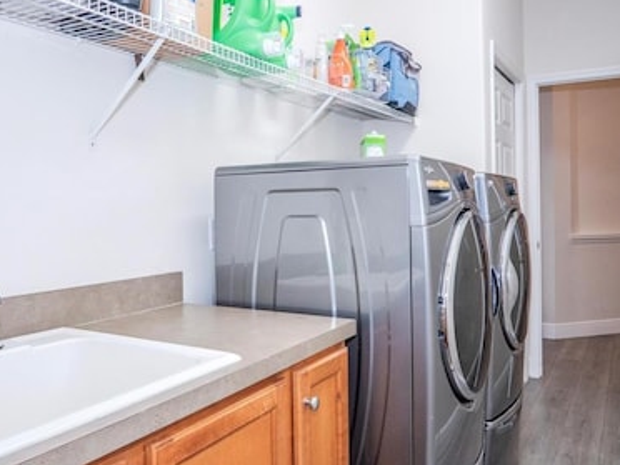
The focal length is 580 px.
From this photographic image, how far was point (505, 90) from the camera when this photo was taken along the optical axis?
3673mm

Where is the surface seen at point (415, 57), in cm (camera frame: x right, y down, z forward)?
(56, -92, 307)

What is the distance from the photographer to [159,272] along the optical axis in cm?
183

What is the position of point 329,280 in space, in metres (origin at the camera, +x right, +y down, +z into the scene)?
(0.05, 0.14, 1.69)

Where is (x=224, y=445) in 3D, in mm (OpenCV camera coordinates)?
(-164, 404, 1122)

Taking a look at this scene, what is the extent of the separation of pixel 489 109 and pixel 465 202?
1.37 meters

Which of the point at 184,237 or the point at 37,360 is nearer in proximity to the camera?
the point at 37,360

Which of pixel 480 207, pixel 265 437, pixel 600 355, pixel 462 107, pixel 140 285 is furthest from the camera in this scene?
pixel 600 355

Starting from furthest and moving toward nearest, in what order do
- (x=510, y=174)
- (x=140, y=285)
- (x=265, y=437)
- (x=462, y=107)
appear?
(x=510, y=174) > (x=462, y=107) > (x=140, y=285) > (x=265, y=437)

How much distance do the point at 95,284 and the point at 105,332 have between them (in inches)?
8.4

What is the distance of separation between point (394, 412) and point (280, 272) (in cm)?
51

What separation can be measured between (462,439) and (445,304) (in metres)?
0.46

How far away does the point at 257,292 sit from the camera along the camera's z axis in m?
1.83

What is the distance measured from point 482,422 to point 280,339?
0.99 m

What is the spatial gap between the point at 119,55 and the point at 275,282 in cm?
82

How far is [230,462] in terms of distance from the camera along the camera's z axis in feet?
3.74

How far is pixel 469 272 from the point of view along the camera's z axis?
1.84 m

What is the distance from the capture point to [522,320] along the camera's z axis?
2.52 meters

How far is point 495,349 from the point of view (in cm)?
224

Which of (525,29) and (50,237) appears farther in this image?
(525,29)

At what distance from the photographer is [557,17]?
13.3 feet

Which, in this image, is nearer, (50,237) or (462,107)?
(50,237)

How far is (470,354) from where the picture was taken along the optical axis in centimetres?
183
